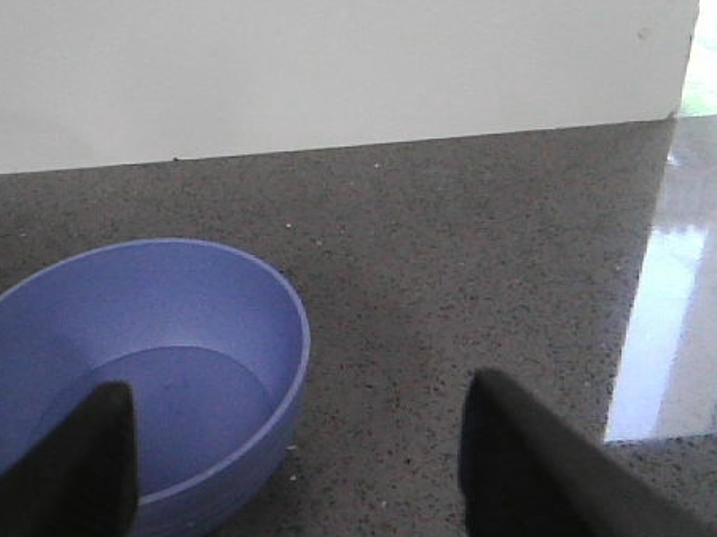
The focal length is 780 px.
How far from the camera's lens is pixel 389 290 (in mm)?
448

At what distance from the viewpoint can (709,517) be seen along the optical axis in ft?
1.100

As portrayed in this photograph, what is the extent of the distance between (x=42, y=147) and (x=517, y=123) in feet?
1.150

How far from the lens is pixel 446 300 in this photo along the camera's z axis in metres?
0.440

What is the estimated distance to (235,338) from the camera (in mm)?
392

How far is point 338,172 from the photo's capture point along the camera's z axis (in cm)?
54.3

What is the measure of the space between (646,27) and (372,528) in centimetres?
39.2

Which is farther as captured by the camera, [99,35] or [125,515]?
[99,35]

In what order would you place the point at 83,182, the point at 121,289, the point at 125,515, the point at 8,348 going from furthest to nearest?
the point at 83,182, the point at 121,289, the point at 8,348, the point at 125,515

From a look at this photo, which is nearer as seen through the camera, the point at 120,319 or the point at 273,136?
the point at 120,319

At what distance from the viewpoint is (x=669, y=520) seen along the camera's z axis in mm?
79

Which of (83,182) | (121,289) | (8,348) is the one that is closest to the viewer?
(8,348)

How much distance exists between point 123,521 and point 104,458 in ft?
0.048

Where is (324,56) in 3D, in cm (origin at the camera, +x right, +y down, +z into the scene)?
(-2.4, -14.7, 53.4)

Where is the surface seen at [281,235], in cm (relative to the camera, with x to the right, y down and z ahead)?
(-4.9, -2.1, 49.1)

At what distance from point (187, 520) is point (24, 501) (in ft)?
0.687

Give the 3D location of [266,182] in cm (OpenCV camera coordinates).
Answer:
(-6.4, -6.0, 53.7)

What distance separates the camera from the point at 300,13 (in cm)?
51.1

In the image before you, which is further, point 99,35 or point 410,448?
point 99,35

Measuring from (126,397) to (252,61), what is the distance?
0.455 meters

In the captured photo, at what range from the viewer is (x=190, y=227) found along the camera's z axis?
1.640ft

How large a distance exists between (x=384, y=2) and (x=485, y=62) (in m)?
0.087

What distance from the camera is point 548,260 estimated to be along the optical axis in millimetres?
464
